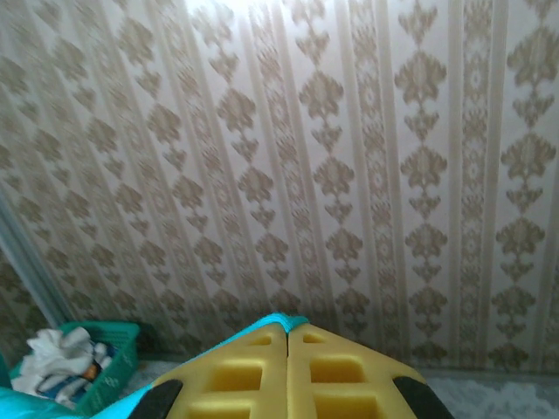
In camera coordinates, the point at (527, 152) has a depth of 0.49 m.
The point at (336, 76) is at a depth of 0.50 m.
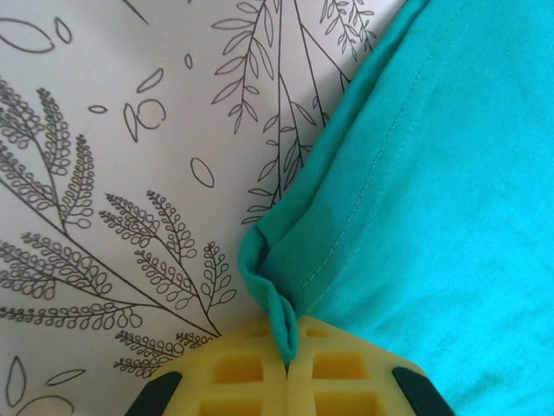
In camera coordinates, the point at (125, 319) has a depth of 0.07 m.
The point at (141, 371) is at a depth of 0.08 m.
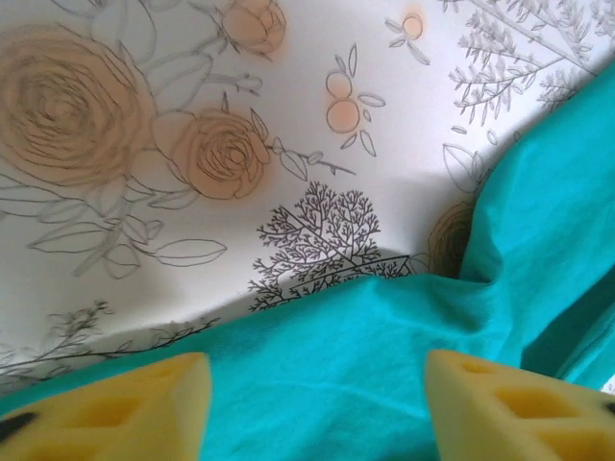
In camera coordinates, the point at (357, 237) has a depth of 0.14 m.
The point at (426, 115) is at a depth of 0.14 m.
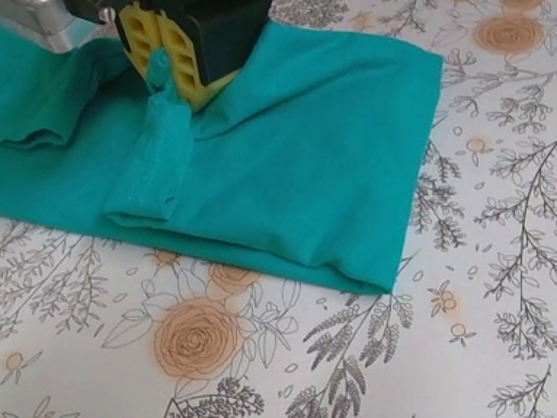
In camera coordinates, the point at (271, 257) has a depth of 0.26 m.
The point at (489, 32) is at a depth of 0.36 m.
